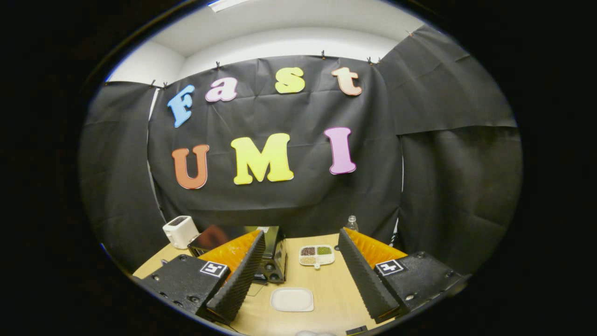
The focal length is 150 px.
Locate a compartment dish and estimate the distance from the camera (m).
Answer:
(317, 255), 0.587 m

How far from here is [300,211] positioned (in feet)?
2.746

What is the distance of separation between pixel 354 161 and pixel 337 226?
0.463 m

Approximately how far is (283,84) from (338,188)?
0.825m

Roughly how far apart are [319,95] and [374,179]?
0.701 meters

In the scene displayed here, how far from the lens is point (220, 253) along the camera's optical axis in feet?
0.293

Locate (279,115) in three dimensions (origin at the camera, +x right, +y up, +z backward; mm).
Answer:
(-120, 377, -833)

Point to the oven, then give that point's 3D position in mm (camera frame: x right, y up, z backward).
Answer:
(274,256), at (-78, -312, -401)

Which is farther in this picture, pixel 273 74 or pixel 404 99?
pixel 273 74

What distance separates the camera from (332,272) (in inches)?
18.63

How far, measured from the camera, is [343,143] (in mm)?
839

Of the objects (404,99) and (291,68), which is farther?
(291,68)

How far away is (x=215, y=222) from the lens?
796mm

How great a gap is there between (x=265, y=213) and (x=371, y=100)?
42.57 inches

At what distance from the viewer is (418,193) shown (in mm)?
689

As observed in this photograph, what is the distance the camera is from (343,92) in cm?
84.9

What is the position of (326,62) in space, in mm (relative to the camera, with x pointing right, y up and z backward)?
(210, 938, -845)

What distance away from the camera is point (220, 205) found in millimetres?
801
